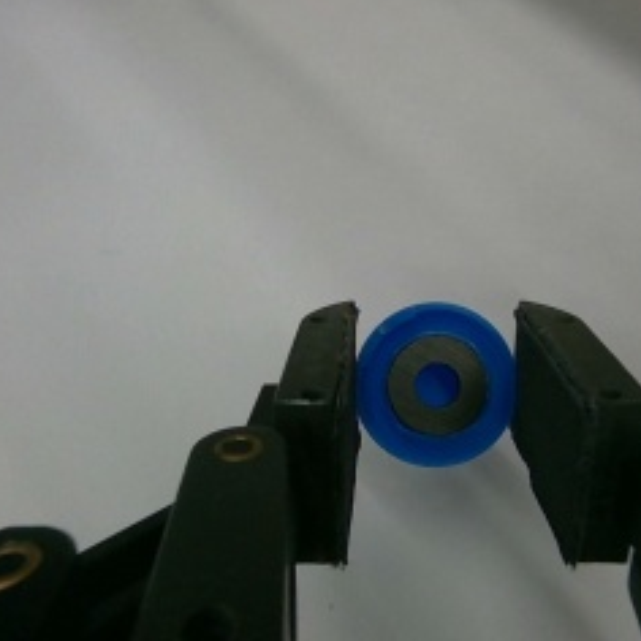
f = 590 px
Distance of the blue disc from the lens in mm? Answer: About 89 mm from the camera.
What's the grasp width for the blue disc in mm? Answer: Around 23 mm across.
